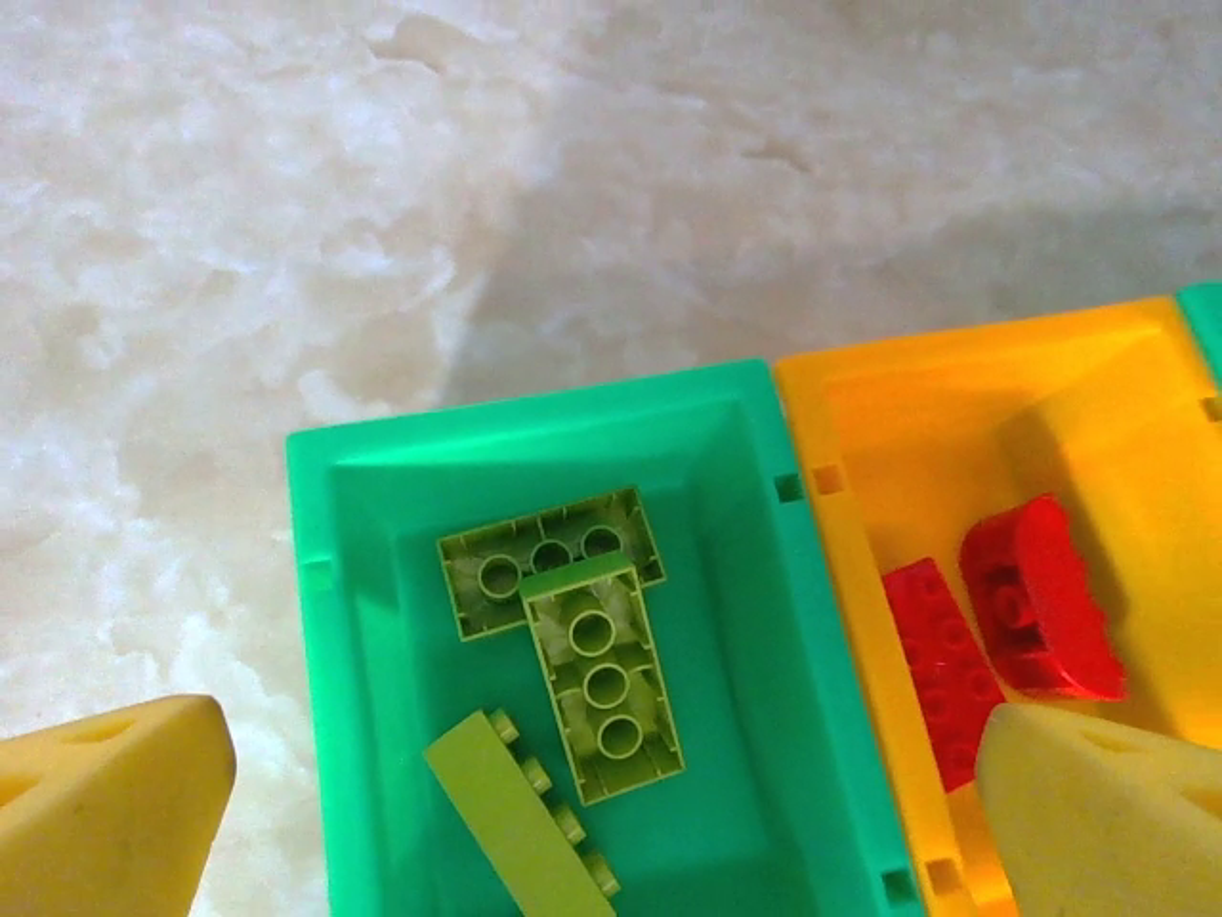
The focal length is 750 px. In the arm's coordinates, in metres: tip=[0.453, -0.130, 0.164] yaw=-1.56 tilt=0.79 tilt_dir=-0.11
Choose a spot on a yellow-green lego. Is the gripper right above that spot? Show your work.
Yellow-green lego: pixel (527, 839)
Where the gripper would land: (546, 730)
Gap right in the picture ≈ -0.006 m
Gap up in the picture ≈ -0.027 m
Picture right, in the arm's axes = (cos(yaw), sin(yaw)) = (cos(-1.56), sin(-1.56)) = (0.011, -1.000)
Picture up, in the arm's axes = (-sin(yaw), cos(yaw)) = (1.000, 0.011)
Move = gap right × picture right + gap up × picture up = -0.006 × (0.011, -1.000) + (-0.027) × (1.000, 0.011) = (-0.027, 0.006) m
New position = tip + move = (0.453, -0.130) + (-0.027, 0.006) = (0.426, -0.124) m
Distance to move = √((-0.027)² + 0.006²) = 0.028 m
Lined up (within 0.02 m)? 0.028 ≥ 0.02, so no
